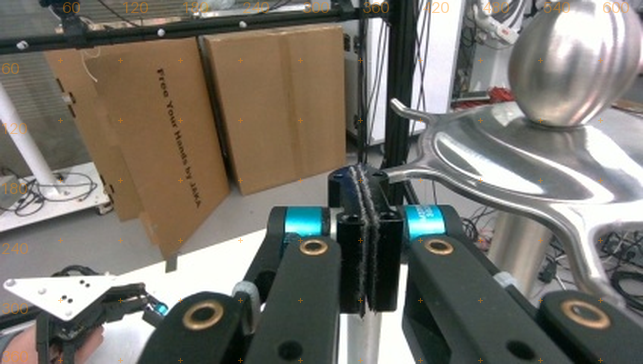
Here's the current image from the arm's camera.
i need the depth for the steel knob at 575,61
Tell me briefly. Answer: 8.8 cm or so.
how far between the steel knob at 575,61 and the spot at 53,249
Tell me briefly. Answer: roughly 213.4 cm
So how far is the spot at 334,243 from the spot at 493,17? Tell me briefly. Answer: 275.1 cm or so.
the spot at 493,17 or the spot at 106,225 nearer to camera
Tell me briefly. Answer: Should be the spot at 106,225.
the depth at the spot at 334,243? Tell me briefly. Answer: It's roughly 7.2 cm from the lens.
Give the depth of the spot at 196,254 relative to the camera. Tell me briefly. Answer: 66.7 cm from the camera.
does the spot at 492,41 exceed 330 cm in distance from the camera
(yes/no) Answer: no
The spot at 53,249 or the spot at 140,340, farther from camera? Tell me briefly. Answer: I'd go with the spot at 53,249.
